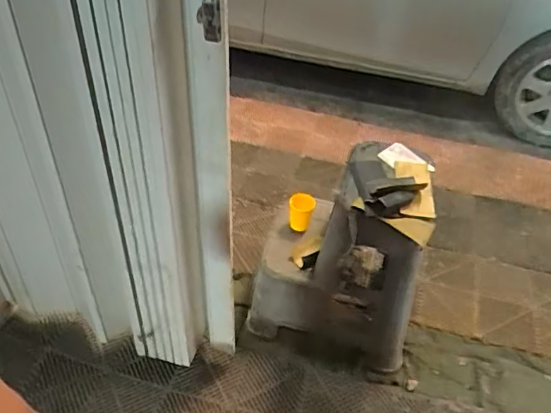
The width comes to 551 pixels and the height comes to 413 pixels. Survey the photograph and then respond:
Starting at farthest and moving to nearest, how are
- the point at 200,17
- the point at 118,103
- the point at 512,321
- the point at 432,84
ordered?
the point at 432,84 > the point at 512,321 > the point at 118,103 > the point at 200,17

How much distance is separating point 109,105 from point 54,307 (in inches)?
32.12

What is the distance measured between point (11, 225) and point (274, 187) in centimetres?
101.6

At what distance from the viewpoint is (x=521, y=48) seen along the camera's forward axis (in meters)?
2.428

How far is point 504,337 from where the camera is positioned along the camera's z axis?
1796 millimetres

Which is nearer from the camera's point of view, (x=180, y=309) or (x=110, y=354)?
(x=180, y=309)

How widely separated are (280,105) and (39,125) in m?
1.660

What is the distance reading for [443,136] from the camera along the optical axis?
280.1 cm

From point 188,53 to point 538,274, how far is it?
1677 millimetres

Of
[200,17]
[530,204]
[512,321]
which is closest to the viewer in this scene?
[200,17]

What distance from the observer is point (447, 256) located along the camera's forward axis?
81.27 inches

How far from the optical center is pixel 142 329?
1.524 meters

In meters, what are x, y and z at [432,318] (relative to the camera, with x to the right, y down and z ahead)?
(0.553, 0.395, 1.879)

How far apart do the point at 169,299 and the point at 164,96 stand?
603 mm

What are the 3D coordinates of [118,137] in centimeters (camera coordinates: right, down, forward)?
(-31.3, -13.7, 106.2)

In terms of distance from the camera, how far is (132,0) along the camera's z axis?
0.872m

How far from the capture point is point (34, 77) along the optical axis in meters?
1.031

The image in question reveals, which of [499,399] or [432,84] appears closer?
[499,399]

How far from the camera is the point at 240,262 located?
1.945m

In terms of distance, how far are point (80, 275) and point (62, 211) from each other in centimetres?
22.7

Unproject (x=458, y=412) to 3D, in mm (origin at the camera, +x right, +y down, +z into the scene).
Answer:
(548, 617, 1589)

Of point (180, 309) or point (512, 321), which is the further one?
point (512, 321)

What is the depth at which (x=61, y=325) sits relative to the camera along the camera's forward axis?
5.297ft
